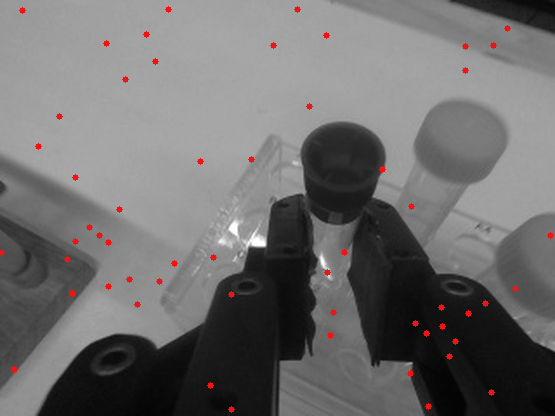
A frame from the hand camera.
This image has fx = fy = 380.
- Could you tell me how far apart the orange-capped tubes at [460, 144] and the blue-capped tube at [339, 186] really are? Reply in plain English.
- It's about 4.0 cm.
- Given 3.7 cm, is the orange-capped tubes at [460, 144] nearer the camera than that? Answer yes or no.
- no
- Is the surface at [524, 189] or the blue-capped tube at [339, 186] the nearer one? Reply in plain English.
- The blue-capped tube at [339, 186] is closest.
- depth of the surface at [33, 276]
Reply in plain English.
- Depth: 17.5 cm.
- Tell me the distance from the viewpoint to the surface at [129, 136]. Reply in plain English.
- I'd estimate 24.8 cm.
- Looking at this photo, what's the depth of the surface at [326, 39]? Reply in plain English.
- Maybe 30.5 cm.
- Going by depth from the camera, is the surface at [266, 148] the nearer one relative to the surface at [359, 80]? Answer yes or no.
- yes
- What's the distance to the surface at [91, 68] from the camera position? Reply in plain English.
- About 28.2 cm from the camera.
